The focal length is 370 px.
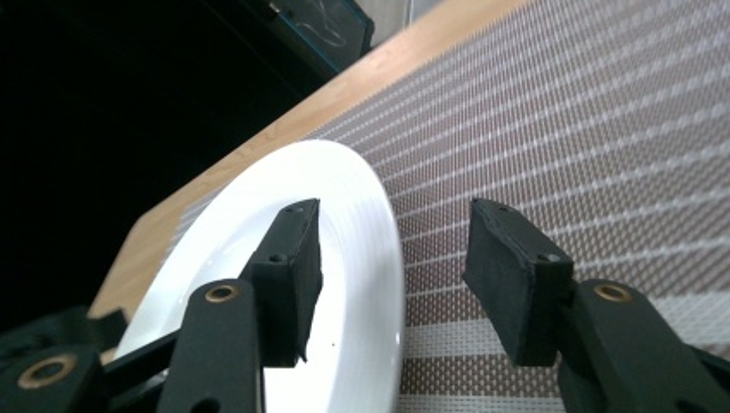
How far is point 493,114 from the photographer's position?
6.34 inches

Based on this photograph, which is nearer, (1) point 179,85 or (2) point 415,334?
(2) point 415,334

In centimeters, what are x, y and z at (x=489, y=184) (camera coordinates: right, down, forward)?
(4.9, -0.9, 14.5)

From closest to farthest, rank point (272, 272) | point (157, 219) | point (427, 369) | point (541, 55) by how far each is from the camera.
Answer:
point (272, 272) → point (427, 369) → point (541, 55) → point (157, 219)

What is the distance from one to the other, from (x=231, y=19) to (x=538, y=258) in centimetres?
133.8

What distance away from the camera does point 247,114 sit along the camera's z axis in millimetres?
1356

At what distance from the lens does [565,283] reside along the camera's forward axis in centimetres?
7.2

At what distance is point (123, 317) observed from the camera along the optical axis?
23.9 centimetres

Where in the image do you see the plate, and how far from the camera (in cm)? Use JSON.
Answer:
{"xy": [365, 214], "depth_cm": 12.9}

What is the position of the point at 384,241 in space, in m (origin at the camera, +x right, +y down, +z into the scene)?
(0.007, 0.010, 0.115)

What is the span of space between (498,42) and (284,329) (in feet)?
0.55

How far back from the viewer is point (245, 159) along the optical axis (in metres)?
0.35

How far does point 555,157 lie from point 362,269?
0.08m

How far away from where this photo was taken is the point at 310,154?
17.6 centimetres

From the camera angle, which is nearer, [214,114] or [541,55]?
[541,55]

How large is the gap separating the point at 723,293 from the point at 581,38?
0.351 ft

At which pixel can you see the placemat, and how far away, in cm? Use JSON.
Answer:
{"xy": [558, 129], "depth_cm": 13.6}

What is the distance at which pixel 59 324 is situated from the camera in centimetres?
18.1

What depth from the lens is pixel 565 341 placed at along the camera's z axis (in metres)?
0.07
